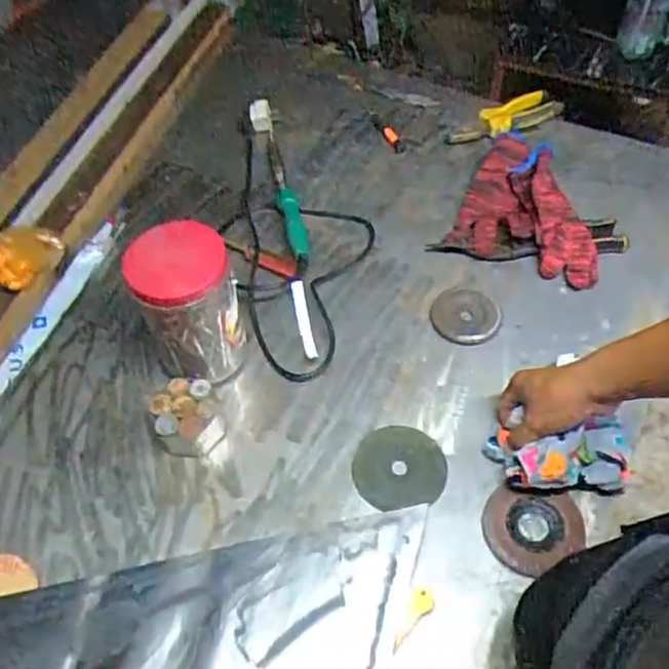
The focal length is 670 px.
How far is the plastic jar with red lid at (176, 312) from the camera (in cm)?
72.3
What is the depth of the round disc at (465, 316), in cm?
81.0
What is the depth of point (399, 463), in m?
0.706
